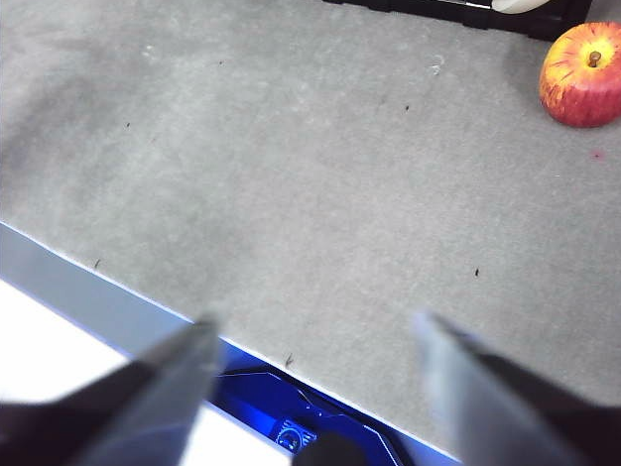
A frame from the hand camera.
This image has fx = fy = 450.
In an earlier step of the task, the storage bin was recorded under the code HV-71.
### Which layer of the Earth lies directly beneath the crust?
The mantle.

### How far does the camera sit from the apple at [587, 72], in cm? Roughly is fine. Answer in JSON.
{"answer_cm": 33}

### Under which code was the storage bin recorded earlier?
The code HV-71.

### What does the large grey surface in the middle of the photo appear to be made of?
It appears to be made of a felt-like fabric.

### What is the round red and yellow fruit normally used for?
It is normally eaten as food.

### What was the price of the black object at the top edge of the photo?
The price of the black object cannot be determined from the photo.

